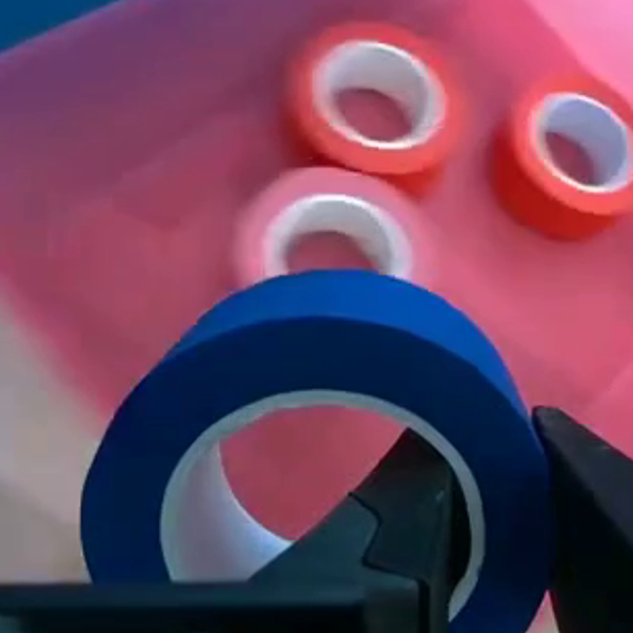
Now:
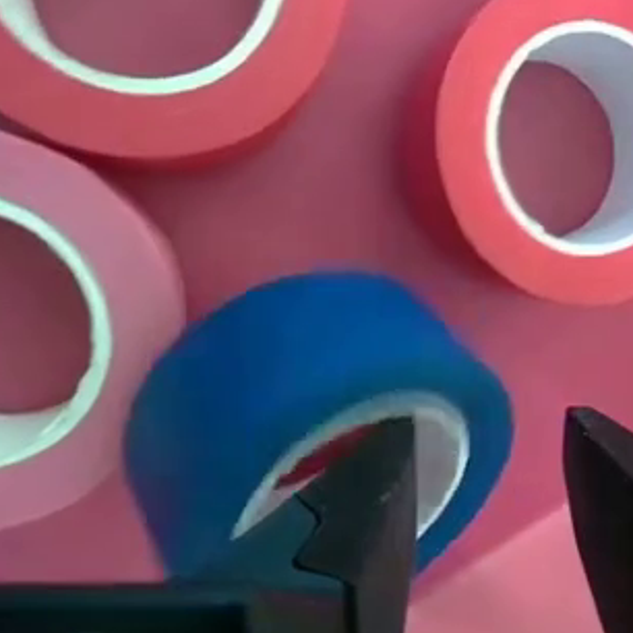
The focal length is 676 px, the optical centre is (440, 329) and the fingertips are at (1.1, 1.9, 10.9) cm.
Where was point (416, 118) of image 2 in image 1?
[497, 154]
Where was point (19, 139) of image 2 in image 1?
[349, 172]
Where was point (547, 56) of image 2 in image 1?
[554, 127]
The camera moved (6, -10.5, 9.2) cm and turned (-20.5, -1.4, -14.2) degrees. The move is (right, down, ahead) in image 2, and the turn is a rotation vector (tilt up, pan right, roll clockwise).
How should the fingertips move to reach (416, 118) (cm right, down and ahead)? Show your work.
Same point in image 1: (497, 154)
Lens distortion: small
Corrected for the turn = (497, 154) rotated by (20.5, 1.4, 14.2) degrees = (607, -116)
Disparity in y = -116 - 118 = -234 px
Pixels from centre = -116 - 329 = -445 px
Depth = (focal length * move down - pixels from centre * move ahead) / disparity = (676 * (-10.5) - (-445) * 9.2) / (-234) = (-7098 - (-4094)) / (-234) = -3004 / (-234) = 12.8 cm
Right of the camera = (x - centre x) * depth / focal length = (416 - 440) * 12.8 / 676 = -0.5 cm
Down from the camera = (y - centre y) * depth / focal length = (118 - 329) * 12.8 / 676 = -4.0 cm
From the fingertips = (right, down, depth) - fingertips = (-0.5, -4.0, 12.8) - (1.1, 1.9, 10.9) = (-1.6, -5.9, 1.9) cm
Would closing now pinch that exact spot? no
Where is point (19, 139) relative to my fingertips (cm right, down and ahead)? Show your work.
Same point in image 1: (349, 172)
Lens distortion: small
Corrected for the turn = (349, 172) rotated by (20.5, 1.4, 14.2) degrees = (433, -136)
Disparity in x = 433 - 19 = 414 px
Pixels from centre = 433 - 440 = -7 px
Depth = (focal length * move right - pixels from centre * move ahead) / disparity = (676 * 6 - (-7) * 9.2) / 414 = (4056 - (-64.4)) / 414 = 4120.4 / 414 = 10.0 cm
Right of the camera = (x - centre x) * depth / focal length = (19 - 440) * 10.0 / 676 = -6.2 cm
Down from the camera = (y - centre y) * depth / focal length = (139 - 329) * 10.0 / 676 = -2.8 cm
From the fingertips = (right, down, depth) - fingertips = (-6.2, -2.8, 10.0) - (1.1, 1.9, 10.9) = (-7.3, -4.7, -0.9) cm
Would closing now pinch that exact spot? no
